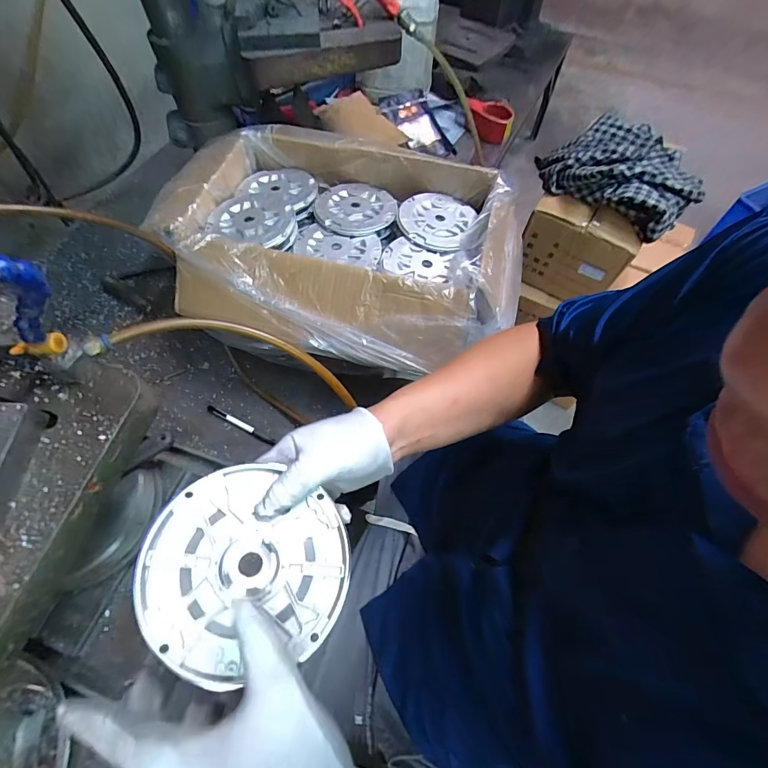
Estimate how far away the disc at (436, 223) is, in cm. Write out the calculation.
Endpoints: (396, 219), (476, 218)
Physical span ≈ 13.1 cm
Apparent span = sqrt((476 - 396)^2 + (219 - 218)^2) = 80 px
Focal length ≈ 400 px
Depth = focal length * physical span / apparent span = 400 * 13.1 / 80 = 65.5 cm
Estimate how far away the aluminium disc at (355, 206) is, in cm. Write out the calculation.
Endpoints: (313, 209), (397, 209)
Physical span ≈ 14.2 cm
Apparent span = 397 - 313 = 84 px
Depth = focal length * physical span / apparent span = 400 * 14.2 / 84 = 67.6 cm
